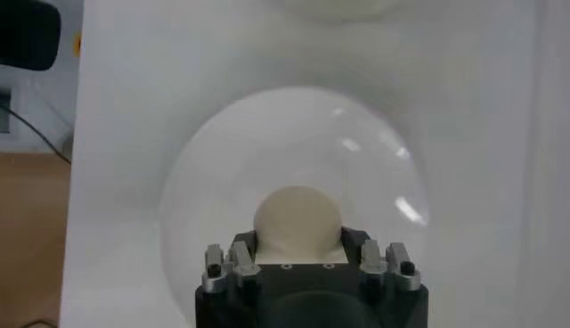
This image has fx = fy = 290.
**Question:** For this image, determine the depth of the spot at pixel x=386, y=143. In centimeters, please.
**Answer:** It's roughly 35.0 cm from the lens.

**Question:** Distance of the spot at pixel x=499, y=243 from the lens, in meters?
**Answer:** Close to 0.412 m.

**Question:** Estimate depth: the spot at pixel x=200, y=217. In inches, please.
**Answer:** The spot at pixel x=200, y=217 sits about 12.7 in away.

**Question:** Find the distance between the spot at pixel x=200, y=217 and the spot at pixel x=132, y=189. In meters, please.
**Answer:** Roughly 0.079 m.

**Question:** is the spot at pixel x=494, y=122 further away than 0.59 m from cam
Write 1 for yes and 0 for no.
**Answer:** 0

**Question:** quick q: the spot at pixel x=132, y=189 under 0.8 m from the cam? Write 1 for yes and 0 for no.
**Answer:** 1

